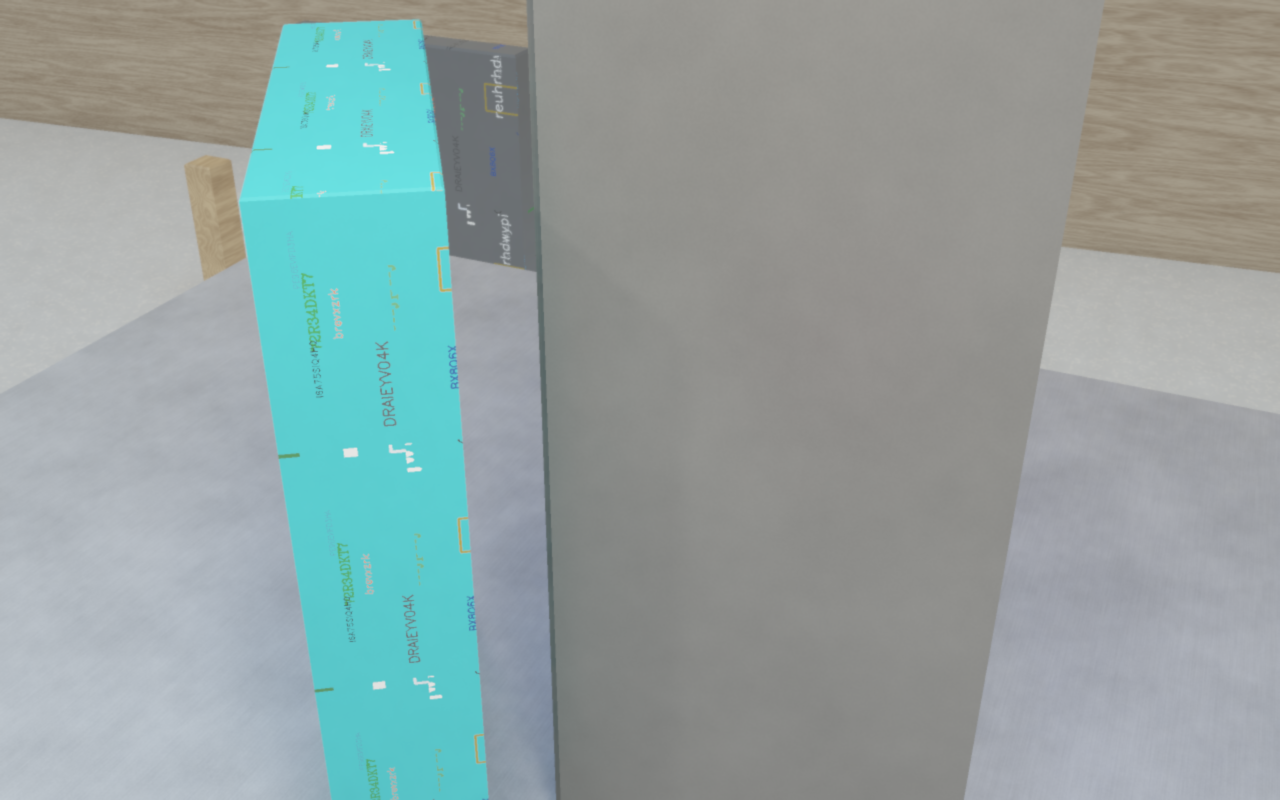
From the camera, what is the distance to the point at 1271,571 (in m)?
0.694

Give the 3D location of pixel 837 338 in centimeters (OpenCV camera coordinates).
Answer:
(6.1, -1.9, 40.1)

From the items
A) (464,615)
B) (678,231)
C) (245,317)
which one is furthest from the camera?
(245,317)

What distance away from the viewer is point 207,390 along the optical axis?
862 mm

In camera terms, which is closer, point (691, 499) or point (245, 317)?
point (691, 499)

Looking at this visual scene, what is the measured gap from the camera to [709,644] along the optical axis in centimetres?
47.1

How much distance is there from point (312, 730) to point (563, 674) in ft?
0.516

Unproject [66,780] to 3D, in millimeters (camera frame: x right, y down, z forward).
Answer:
(-247, 164, 560)

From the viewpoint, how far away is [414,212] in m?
0.355

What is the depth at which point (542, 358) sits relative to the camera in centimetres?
43.4

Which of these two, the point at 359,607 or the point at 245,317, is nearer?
the point at 359,607

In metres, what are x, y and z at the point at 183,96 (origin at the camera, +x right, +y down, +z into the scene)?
(-1.393, -0.926, 3.967)

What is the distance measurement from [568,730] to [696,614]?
8.2 cm

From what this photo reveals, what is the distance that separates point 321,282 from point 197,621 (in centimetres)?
35.3

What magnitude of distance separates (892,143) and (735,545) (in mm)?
151

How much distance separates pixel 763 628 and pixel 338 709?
14.9 cm

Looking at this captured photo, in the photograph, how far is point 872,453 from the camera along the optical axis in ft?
1.371

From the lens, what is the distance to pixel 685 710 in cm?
48.9

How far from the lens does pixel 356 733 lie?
0.441 meters

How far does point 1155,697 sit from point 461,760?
340 millimetres

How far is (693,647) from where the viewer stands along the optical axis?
473 millimetres

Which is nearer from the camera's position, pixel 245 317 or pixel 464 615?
pixel 464 615

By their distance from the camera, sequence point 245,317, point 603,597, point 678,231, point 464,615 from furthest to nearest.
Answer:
point 245,317 → point 603,597 → point 464,615 → point 678,231
